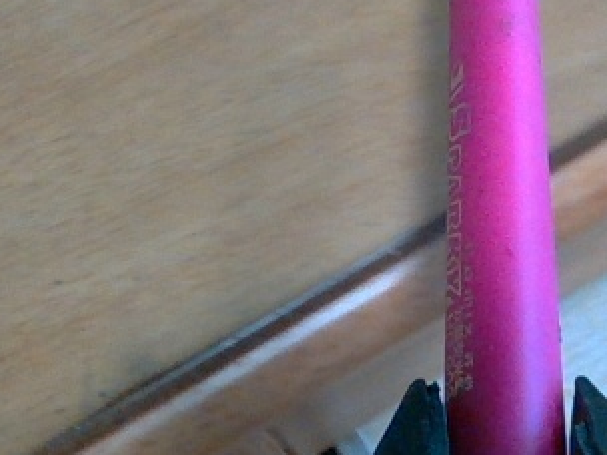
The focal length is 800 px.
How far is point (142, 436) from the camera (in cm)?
13.2
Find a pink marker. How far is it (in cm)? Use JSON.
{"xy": [502, 248], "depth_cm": 10.6}
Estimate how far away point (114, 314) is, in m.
0.141
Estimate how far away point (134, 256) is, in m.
0.147
